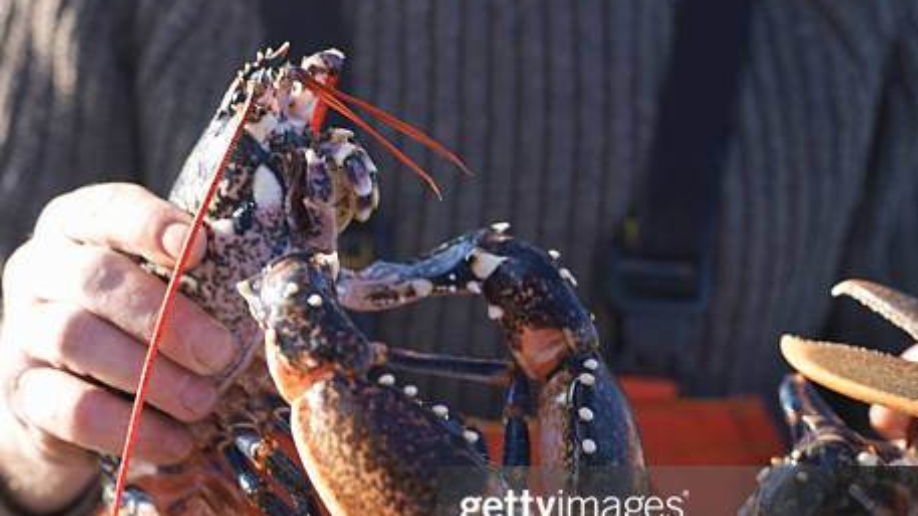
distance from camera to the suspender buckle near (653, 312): 38 inches
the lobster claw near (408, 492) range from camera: 25 inches
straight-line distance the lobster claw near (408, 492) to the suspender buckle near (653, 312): 14 inches
